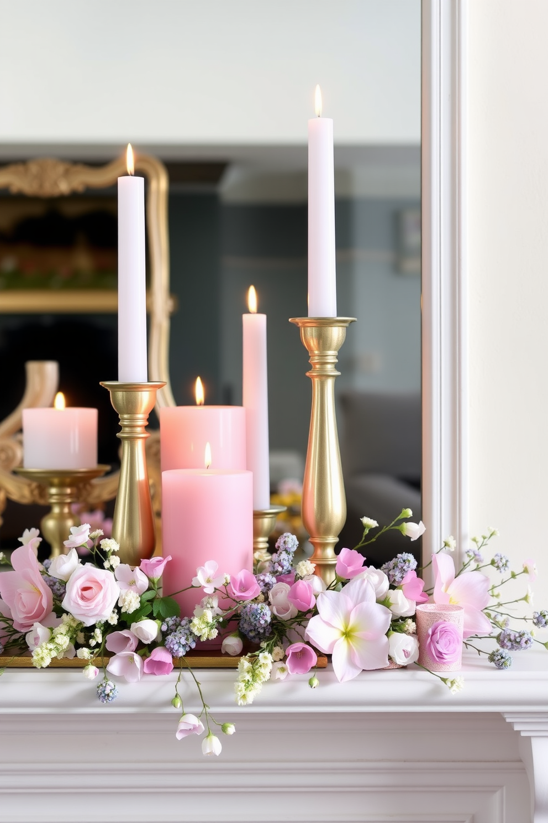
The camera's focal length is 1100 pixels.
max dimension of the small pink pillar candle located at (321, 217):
20.1cm.
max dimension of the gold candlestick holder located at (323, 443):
23.8cm.
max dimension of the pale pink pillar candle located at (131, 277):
20.8cm.
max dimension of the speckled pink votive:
5.7cm.
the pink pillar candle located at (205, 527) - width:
8.0cm.
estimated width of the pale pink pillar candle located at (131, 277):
2.3cm.
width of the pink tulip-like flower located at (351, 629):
7.0cm.
